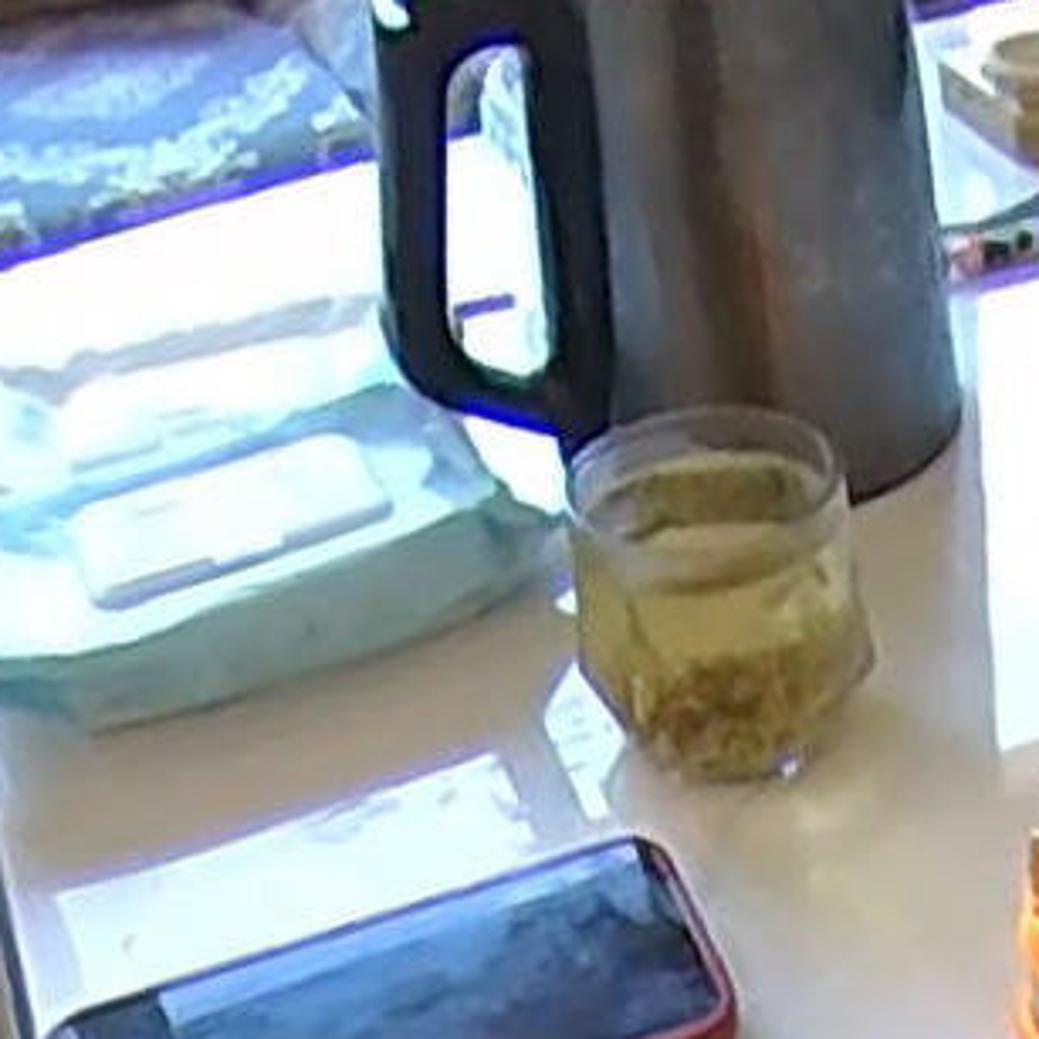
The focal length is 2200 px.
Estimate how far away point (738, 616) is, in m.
0.585
